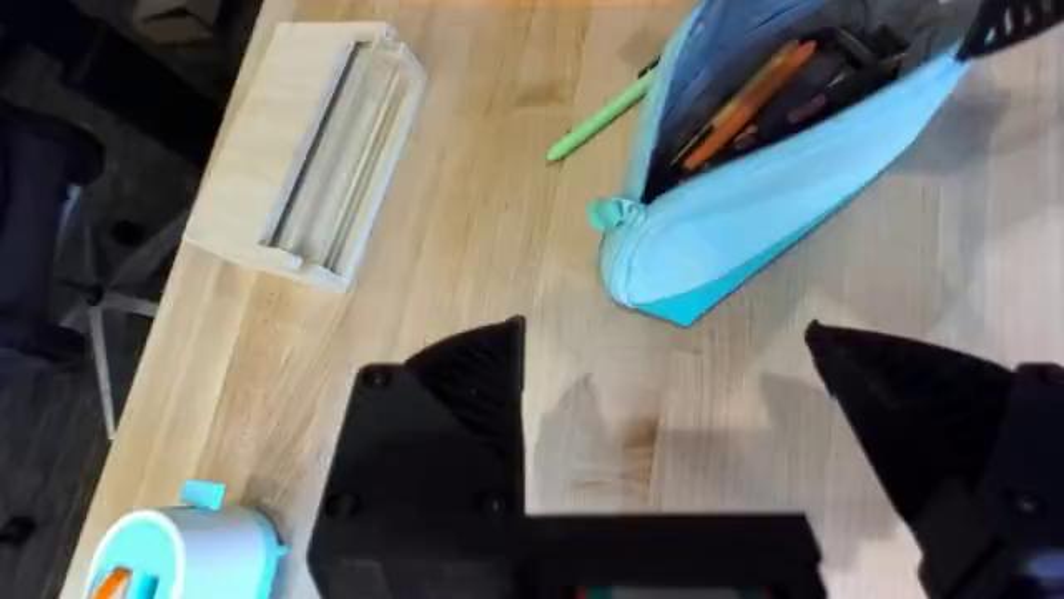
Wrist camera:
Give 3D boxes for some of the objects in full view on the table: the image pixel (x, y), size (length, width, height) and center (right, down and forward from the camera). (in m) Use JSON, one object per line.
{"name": "wooden box", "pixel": [296, 185], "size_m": [0.187, 0.111, 0.063], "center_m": [-0.165, -0.106, 0.453]}

